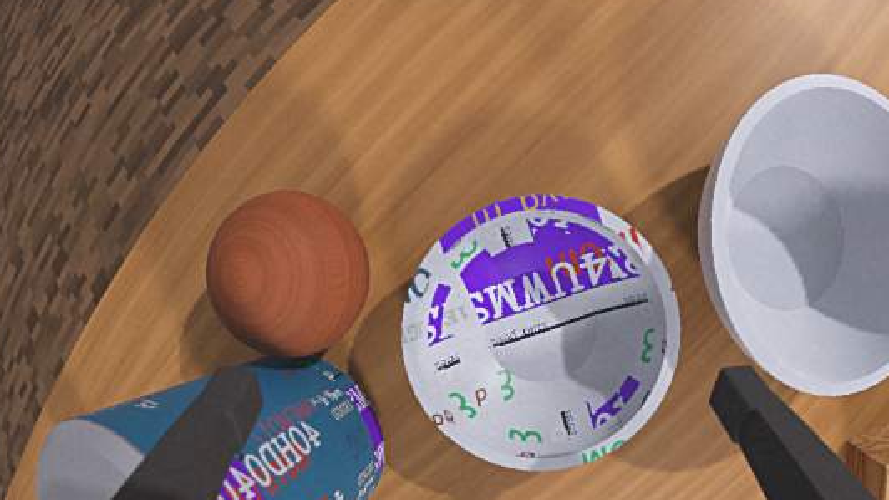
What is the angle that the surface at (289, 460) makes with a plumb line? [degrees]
Approx. 0 degrees.
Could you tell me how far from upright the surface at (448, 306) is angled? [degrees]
Approx. 42 degrees.
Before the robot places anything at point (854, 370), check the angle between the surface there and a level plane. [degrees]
Approx. 84 degrees.
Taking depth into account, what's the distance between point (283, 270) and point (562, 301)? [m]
Approx. 0.09 metres.
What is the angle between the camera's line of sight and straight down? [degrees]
Approx. 11 degrees.
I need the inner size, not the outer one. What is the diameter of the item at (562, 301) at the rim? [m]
Approx. 0.08 metres.
